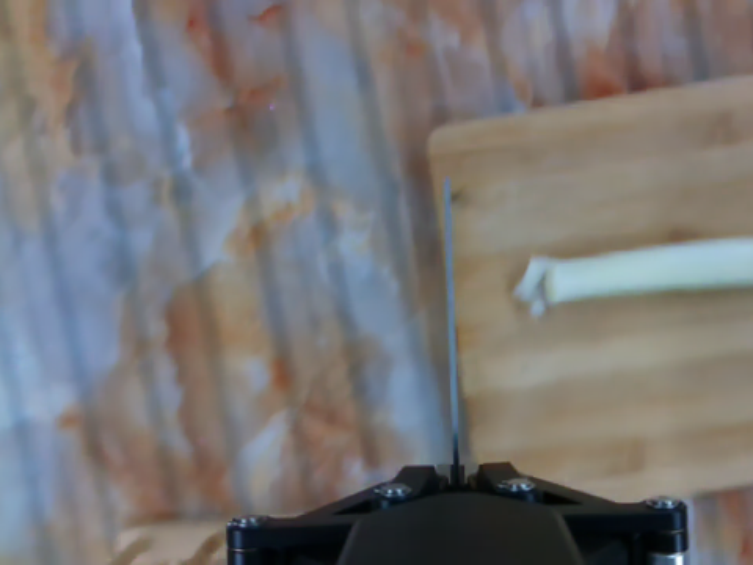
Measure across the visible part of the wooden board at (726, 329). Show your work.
Real size ≈ 23.8 cm
Edges: (693, 87), (747, 482)
Apparent size = √((747 - 693)² + (482 - 87)²) = 399 px
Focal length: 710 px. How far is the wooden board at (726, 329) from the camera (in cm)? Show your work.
Depth = focal length · real size / apparent size = 710 · 23.8 / 399 = 42.4 cm
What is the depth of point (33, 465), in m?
0.427
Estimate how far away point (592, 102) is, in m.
0.419
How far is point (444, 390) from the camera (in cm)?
43.7
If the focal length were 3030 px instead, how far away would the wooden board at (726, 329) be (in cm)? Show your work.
Depth = focal length · real size / apparent size = 3030 · 23.8 / 399 = 180.7 cm
